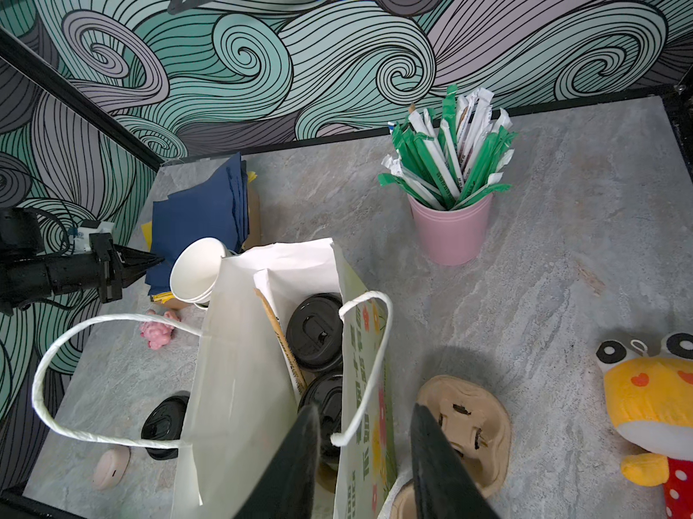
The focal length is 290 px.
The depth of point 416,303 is 46.5 cm.
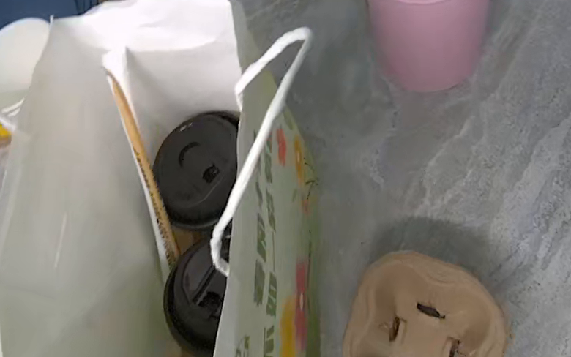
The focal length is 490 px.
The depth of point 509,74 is 46.9 cm.
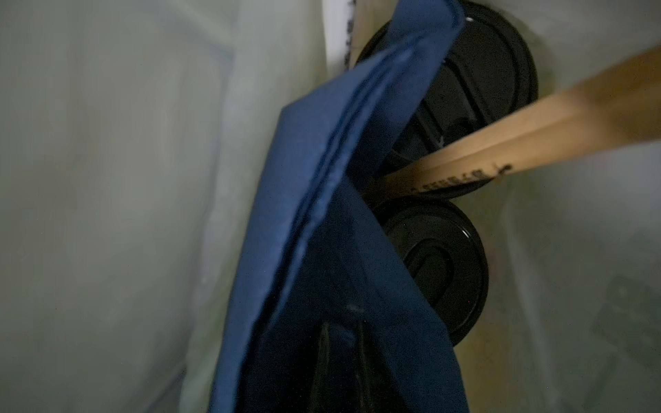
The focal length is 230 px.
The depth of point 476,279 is 12.9 cm.
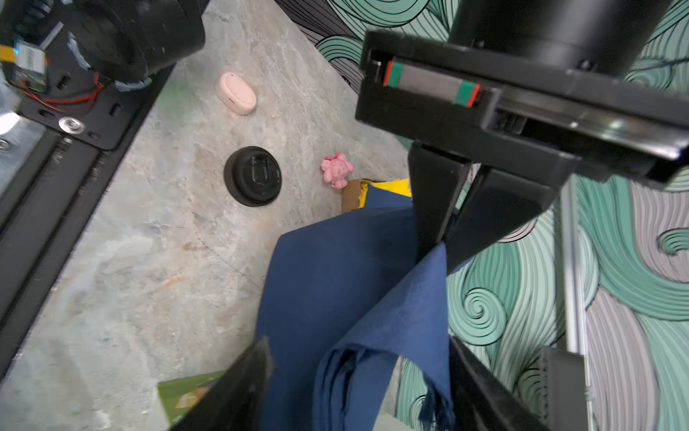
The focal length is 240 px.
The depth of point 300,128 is 47.4 cm.
